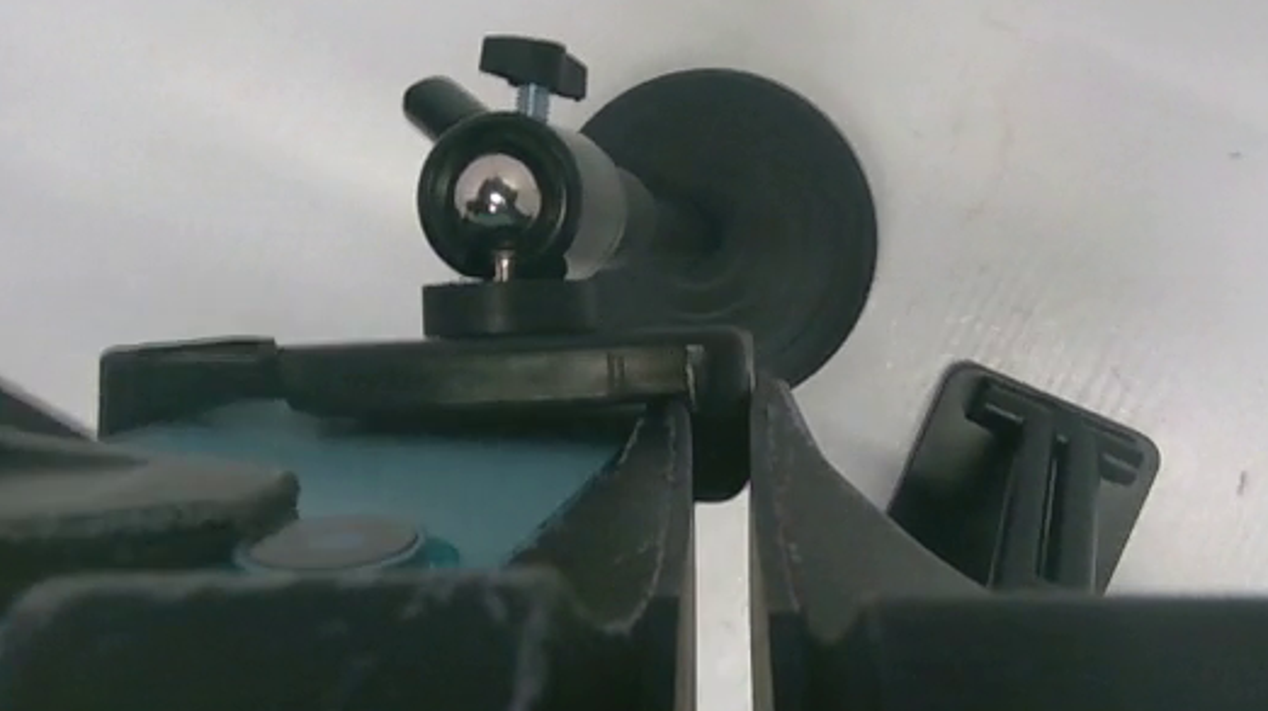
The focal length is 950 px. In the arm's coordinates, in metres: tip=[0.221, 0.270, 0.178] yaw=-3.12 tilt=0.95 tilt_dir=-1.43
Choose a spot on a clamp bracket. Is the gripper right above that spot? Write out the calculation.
Clamp bracket: pixel (416, 377)
Going straight down, the gripper lands at: (808, 371)
Offset right in the image ≈ -0.042 m
Offset up in the image ≈ 0.004 m
Image right, in the arm's axes = (cos(yaw), sin(yaw)) = (cos(-3.12), sin(-3.12)) = (-1.000, -0.022)
Image up, in the arm's axes = (-sin(yaw), cos(yaw)) = (0.022, -1.000)
Move = offset right × image right + offset up × image up = -0.042 × (-1.000, -0.022) + 0.004 × (0.022, -1.000) = (0.042, -0.003) m
Goal = tip + move = (0.221, 0.270) + (0.042, -0.003) = (0.263, 0.267) m
Length of the move = √(0.042² + (-0.003)²) = 0.042 m
Lined up (within 0.02 m)? 0.042 ≥ 0.02, so no
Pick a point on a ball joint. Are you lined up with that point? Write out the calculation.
Ball joint: pixel (508, 192)
Going straight down, the gripper lands at: (808, 371)
Offset right in the image ≈ -0.030 m
Offset up in the image ≈ 0.032 m
Image right, in the arm's axes = (cos(yaw), sin(yaw)) = (cos(-3.12), sin(-3.12)) = (-1.000, -0.022)
Image up, in the arm's axes = (-sin(yaw), cos(yaw)) = (0.022, -1.000)
Move = offset right × image right + offset up × image up = -0.030 × (-1.000, -0.022) + 0.032 × (0.022, -1.000) = (0.031, -0.031) m
Goal = tip + move = (0.221, 0.270) + (0.031, -0.031) = (0.252, 0.239) m
Length of the move = √(0.031² + (-0.031)²) = 0.044 m
Lined up (within 0.02 m)? 0.044 ≥ 0.02, so no
